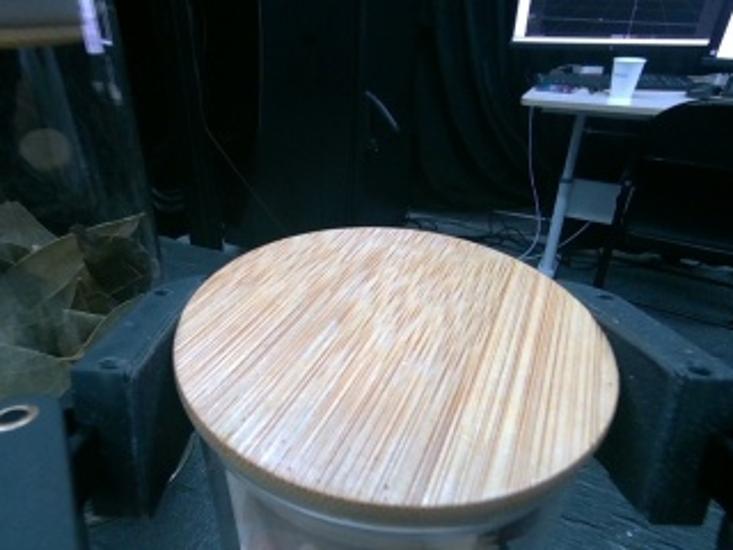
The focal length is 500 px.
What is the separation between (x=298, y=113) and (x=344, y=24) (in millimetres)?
311

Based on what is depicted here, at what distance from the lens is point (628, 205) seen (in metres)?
1.55

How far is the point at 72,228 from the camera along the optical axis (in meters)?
0.12

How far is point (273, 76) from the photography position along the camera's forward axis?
1.59 meters

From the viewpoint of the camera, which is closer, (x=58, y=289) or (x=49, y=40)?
(x=49, y=40)

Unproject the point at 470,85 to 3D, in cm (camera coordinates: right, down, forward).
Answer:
(42.3, -77.4, 206.6)

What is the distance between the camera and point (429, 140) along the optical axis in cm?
221.5

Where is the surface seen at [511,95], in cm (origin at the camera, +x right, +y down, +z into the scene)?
(57.5, -71.6, 201.8)

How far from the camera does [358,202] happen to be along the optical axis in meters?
1.70

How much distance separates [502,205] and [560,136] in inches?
16.39

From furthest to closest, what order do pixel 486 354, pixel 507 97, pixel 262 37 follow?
pixel 507 97 → pixel 262 37 → pixel 486 354

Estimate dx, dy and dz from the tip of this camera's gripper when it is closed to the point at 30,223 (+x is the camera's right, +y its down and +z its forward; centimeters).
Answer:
(-8.1, -1.9, 0.0)

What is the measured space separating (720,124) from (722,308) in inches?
35.28

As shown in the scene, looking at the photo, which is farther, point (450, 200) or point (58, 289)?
point (450, 200)

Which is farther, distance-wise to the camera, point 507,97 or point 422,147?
point 422,147

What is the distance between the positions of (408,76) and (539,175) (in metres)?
0.65

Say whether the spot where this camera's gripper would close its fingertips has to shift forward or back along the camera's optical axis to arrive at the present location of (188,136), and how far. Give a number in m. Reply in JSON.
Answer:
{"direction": "forward", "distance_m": 1.341}

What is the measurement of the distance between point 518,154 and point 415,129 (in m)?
0.45

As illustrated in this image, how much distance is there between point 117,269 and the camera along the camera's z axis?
0.13m

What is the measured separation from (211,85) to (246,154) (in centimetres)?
29.3

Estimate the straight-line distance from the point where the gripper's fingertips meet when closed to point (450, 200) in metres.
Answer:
2.27

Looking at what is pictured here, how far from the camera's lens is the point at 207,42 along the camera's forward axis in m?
1.44

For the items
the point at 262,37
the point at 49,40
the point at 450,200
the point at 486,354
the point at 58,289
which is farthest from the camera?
the point at 450,200

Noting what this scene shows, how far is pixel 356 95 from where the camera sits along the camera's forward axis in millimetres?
1530

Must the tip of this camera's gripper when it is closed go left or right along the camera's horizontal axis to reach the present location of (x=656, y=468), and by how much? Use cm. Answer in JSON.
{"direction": "right", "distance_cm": 3.8}

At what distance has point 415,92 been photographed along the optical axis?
6.882 ft

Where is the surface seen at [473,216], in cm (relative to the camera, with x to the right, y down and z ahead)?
(48.6, -27.0, 233.6)
